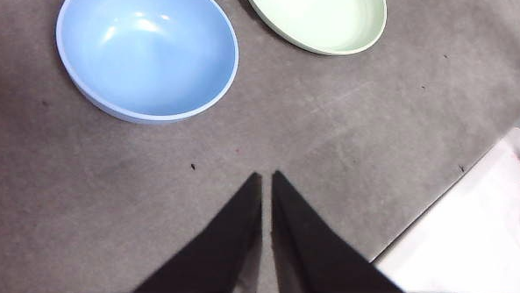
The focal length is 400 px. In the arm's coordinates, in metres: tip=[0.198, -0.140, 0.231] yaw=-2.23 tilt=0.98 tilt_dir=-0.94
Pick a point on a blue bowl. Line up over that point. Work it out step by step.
Blue bowl: pixel (147, 44)
Spot straight below the gripper: (161, 276)
Offset right in the image ≈ -0.041 m
Offset up in the image ≈ 0.183 m
Image right, in the arm's axes = (cos(yaw), sin(yaw)) = (cos(-2.23), sin(-2.23)) = (-0.612, -0.790)
Image up, in the arm's axes = (-sin(yaw), cos(yaw)) = (0.790, -0.612)
Move = offset right × image right + offset up × image up = -0.041 × (-0.612, -0.790) + 0.183 × (0.790, -0.612) = (0.170, -0.080) m
Target = tip + move = (0.198, -0.140) + (0.170, -0.080) = (0.368, -0.220) m
Distance to move = √(0.170² + (-0.080)²) = 0.188 m
Lined up to begin with (within 0.02 m)? 0.188 ≥ 0.02, so no
